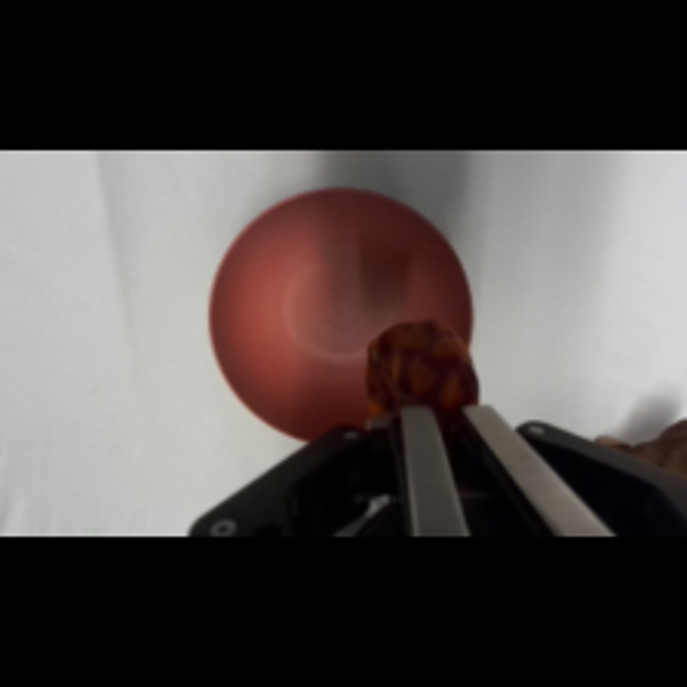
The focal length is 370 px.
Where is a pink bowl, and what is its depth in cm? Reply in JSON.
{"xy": [299, 299], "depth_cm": 29.2}
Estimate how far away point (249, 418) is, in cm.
32.6
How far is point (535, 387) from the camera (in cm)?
31.5
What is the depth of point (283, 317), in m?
0.29
